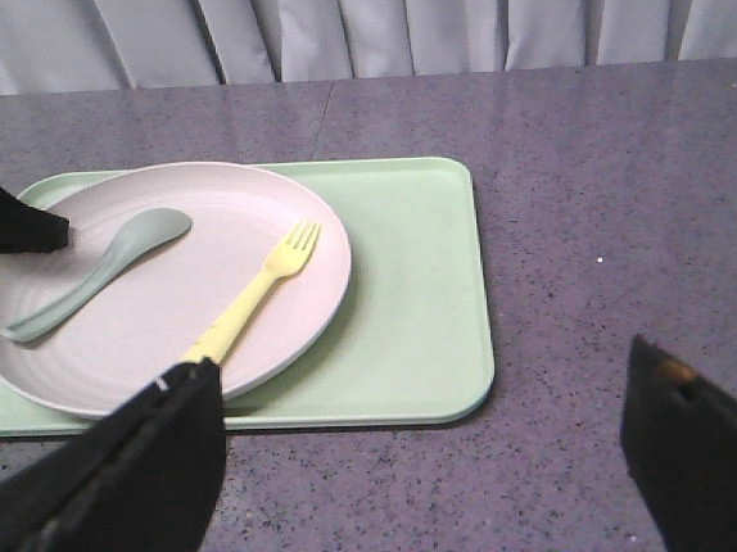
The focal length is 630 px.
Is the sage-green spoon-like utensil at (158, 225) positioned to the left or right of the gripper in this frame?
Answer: I'm going with left.
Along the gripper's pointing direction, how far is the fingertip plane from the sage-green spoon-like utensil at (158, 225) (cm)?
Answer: Around 34.7 centimetres forward.
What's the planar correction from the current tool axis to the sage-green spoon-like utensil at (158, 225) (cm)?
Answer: Go 19.1 centimetres left and 9.3 centimetres down.
